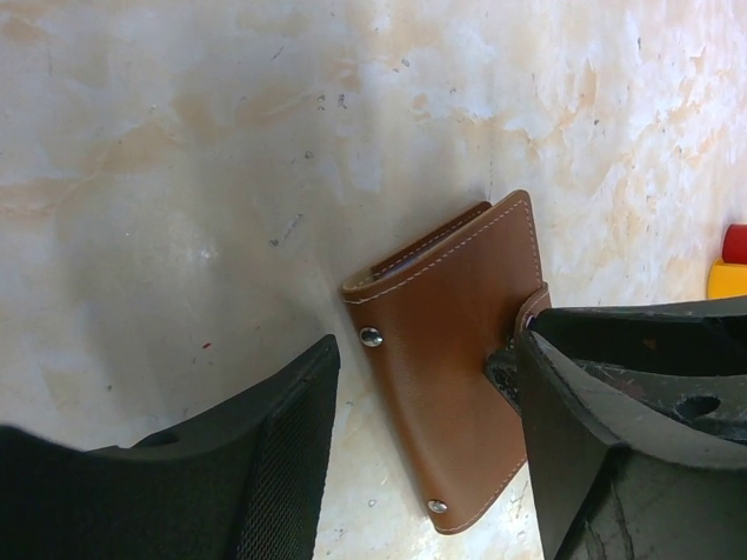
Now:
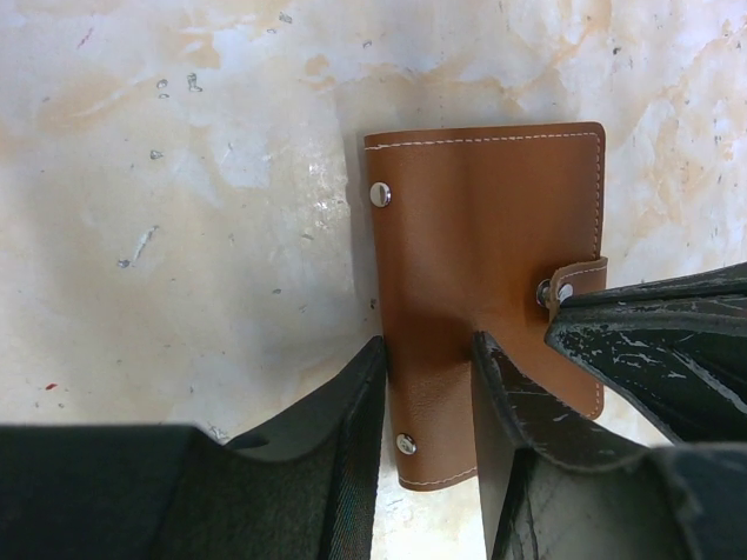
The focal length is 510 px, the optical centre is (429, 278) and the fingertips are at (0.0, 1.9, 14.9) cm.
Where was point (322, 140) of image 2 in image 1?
[416, 161]
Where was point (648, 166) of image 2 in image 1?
[608, 212]
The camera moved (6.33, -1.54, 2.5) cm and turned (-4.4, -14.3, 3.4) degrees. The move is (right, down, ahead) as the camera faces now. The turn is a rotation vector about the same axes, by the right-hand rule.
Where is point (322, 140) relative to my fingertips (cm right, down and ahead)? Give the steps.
In image 1: (416, 161)
Lens distortion: small
Corrected for the turn = (416, 161) rotated by (4.4, 14.3, -3.4) degrees = (538, 113)
Disparity in x = 538 - 322 = 216 px
Pixels from centre = 538 - 429 = 109 px
Depth = (focal length × move right - pixels from centre × move ahead) / disparity = (510 × 6.33 - 109 × 2.5) / 216 = (3228.3 - 272.5) / 216 = 2955.8 / 216 = 13.7 cm
Right of the camera = (x - centre x) × depth / focal length = (322 - 429) × 13.7 / 510 = -2.9 cm
Down from the camera = (y - centre y) × depth / focal length = (140 - 278) × 13.7 / 510 = -3.7 cm
Offset = (right, down, depth) - fingertips = (-2.9, -3.7, 13.7) - (0.0, 1.9, 14.9) = (-2.9, -5.6, -1.2) cm
Between the fingers? no
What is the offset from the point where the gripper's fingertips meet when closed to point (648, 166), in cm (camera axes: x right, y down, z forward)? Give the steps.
In image 1: (608, 212)
Lens distortion: small
Corrected for the turn = (608, 212) rotated by (4.4, 14.3, -3.4) degrees = (766, 144)
Disparity in x = 766 - 648 = 118 px
Pixels from centre = 766 - 429 = 337 px
Depth = (focal length × move right - pixels from centre × move ahead) / disparity = (510 × 6.33 - 337 × 2.5) / 118 = (3228.3 - 842.5) / 118 = 2385.8 / 118 = 20.2 cm
Right of the camera = (x - centre x) × depth / focal length = (648 - 429) × 20.2 / 510 = 8.7 cm
Down from the camera = (y - centre y) × depth / focal length = (166 - 278) × 20.2 / 510 = -4.4 cm
Offset = (right, down, depth) - fingertips = (8.7, -4.4, 20.2) - (0.0, 1.9, 14.9) = (8.7, -6.3, 5.3) cm
Between the fingers? no
